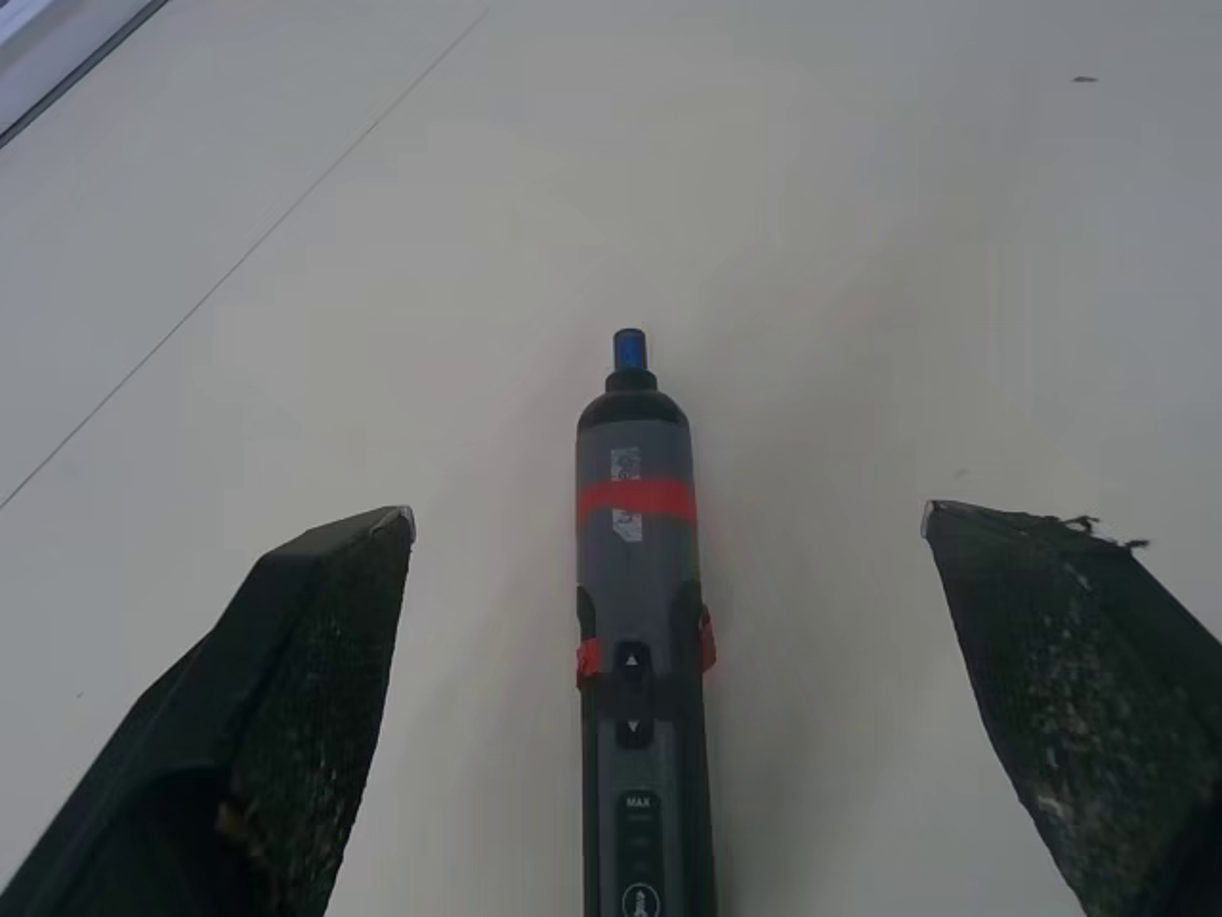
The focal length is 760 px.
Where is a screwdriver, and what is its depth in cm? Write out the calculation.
Pixel: (640, 629)
Endpoints: (578, 623), (710, 622)
Size in the image = √((710 − 578)² + (623 − 622)²) = 132 px
Physical size ≈ 3.0 cm
Distance = focal length × physical size / size in the image = 760 × 3.0 / 132 = 17.3 cm
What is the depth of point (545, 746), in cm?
17.6
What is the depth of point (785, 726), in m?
0.17
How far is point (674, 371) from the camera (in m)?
0.21
